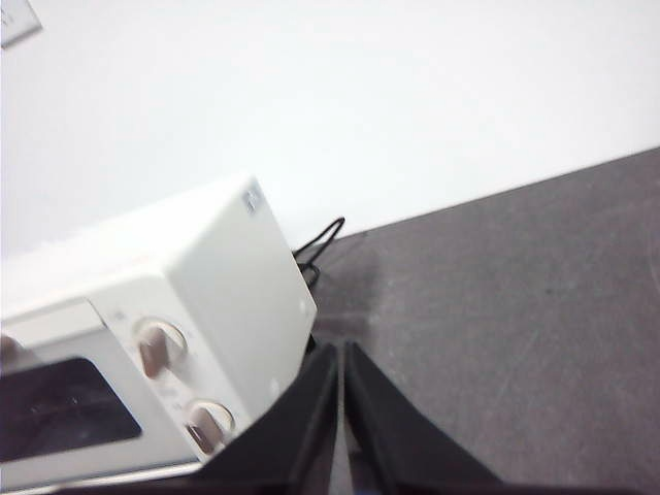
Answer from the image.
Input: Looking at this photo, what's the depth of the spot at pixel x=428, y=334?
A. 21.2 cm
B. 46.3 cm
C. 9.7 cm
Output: B
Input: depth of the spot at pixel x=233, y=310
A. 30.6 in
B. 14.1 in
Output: B
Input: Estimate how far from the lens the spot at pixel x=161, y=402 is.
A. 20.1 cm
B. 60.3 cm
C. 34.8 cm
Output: C
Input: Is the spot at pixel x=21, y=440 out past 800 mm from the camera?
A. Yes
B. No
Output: B
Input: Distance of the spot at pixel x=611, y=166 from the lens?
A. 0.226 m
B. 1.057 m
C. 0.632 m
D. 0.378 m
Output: C
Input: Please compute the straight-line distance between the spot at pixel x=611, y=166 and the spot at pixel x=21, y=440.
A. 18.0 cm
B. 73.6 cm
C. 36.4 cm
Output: B
